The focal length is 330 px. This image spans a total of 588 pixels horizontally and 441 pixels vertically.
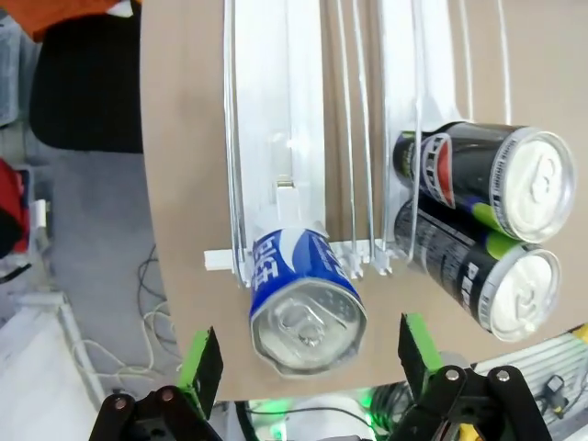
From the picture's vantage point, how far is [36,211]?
3.115ft

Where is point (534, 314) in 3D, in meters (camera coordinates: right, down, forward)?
(0.130, 0.043, 0.149)

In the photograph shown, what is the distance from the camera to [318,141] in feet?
0.817

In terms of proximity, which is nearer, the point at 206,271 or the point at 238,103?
the point at 238,103

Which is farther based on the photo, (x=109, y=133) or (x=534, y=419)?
(x=109, y=133)

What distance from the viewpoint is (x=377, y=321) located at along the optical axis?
0.311 meters

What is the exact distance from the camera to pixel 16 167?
894mm

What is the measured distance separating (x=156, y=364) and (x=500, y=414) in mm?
1528

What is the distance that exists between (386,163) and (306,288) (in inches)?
6.46

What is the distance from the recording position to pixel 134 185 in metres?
1.107

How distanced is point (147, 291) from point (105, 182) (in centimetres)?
46.2

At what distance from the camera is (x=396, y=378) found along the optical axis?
339 millimetres

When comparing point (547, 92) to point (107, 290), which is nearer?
point (547, 92)

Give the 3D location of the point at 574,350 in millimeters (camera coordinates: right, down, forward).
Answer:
(679, 278, 587)

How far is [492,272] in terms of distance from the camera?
146 mm

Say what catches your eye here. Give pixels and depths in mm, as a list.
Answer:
- blue can (292,277): 137 mm
- dispenser (299,110): 241 mm

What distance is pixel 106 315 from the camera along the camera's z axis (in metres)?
1.237

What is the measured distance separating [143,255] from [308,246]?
1189 mm
